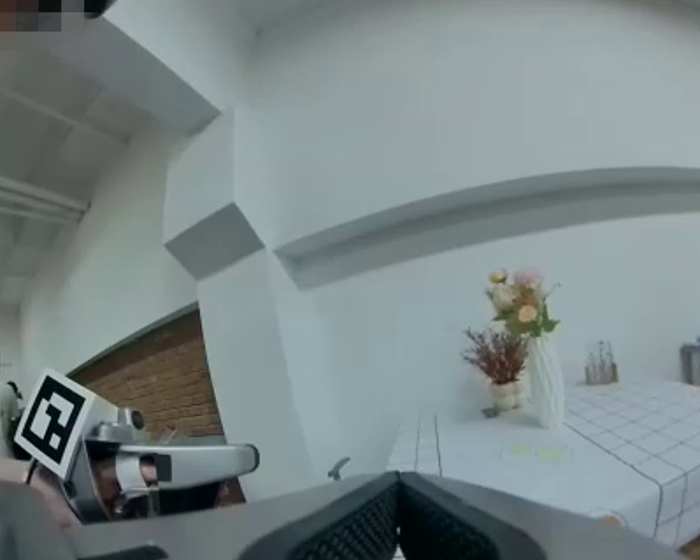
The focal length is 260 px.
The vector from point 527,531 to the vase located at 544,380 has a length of 54.4 centimetres.
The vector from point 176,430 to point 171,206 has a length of 123.5 centimetres.
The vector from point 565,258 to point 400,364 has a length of 76.1 centimetres.
